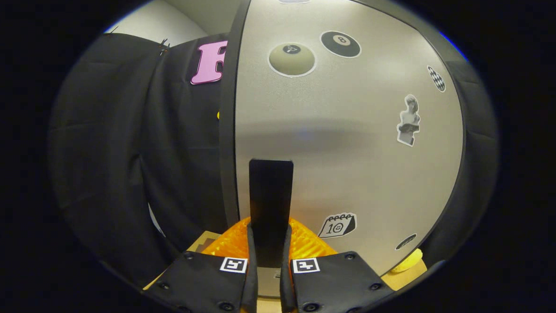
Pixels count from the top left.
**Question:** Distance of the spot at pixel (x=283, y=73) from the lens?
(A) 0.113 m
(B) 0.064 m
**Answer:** A

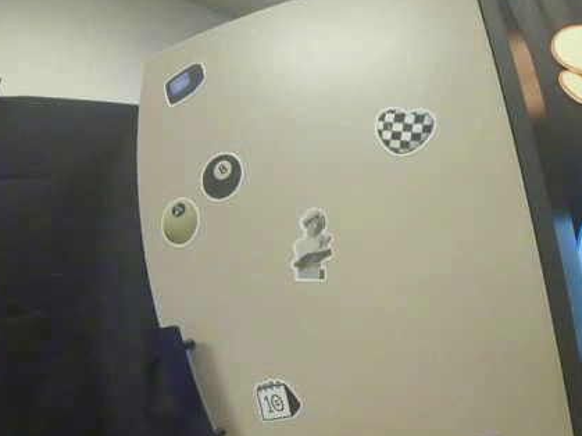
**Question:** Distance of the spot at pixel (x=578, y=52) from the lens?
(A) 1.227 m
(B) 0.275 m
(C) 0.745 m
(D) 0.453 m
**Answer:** C

